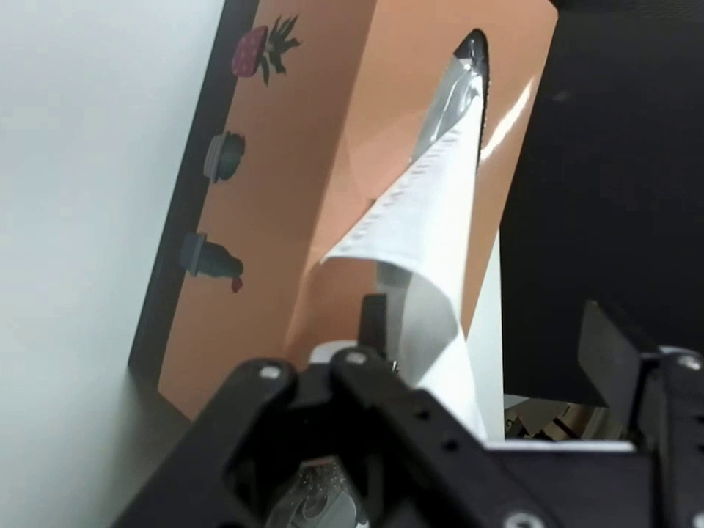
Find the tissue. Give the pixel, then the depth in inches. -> (433, 209), 7 inches
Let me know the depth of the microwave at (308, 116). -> I can't tell, because I don't see any microwave.
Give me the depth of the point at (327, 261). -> around 8 inches
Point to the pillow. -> I'd need a view that shows the pillow, and this one doesn't.
